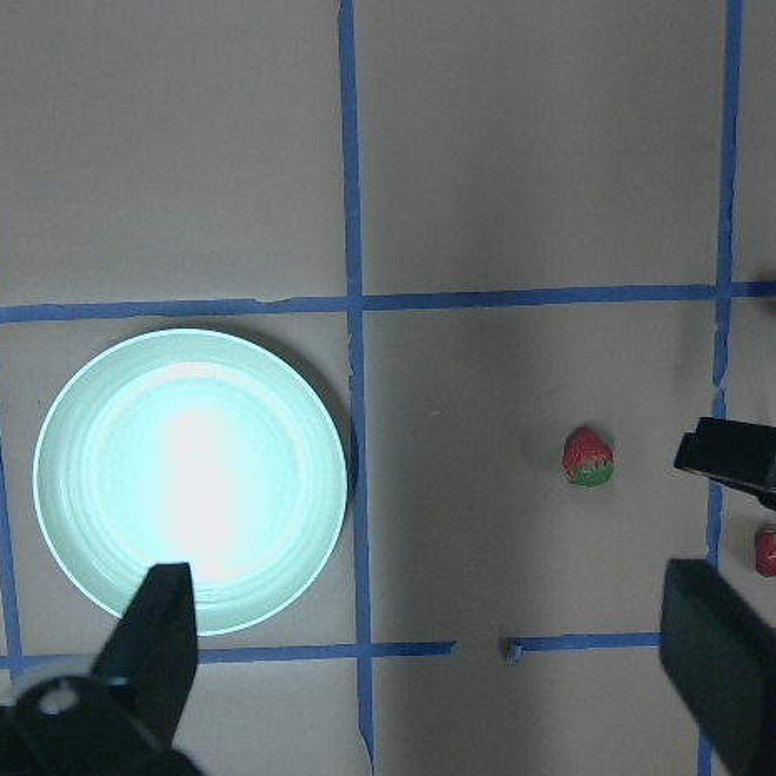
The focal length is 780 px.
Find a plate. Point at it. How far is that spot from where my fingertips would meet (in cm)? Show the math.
Where the fingertips would meet: pixel (427, 586), depth ≈ 15.9 cm
Plate: pixel (187, 449), depth ≈ 50.3 cm
Forward = object depth - fingertip depth = 50.3 - 15.9 = 34.4 cm
Right of the fingertips ≈ -13.0 cm
Down from the fingertips ≈ -0.5 cm
Distance = √(forward² + right² + down²) = √(34.4² + (-13.0)² + (-0.5)²) = 36.8 cm
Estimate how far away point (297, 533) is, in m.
0.508
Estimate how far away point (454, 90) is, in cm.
48.1
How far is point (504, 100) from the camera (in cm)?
48.2
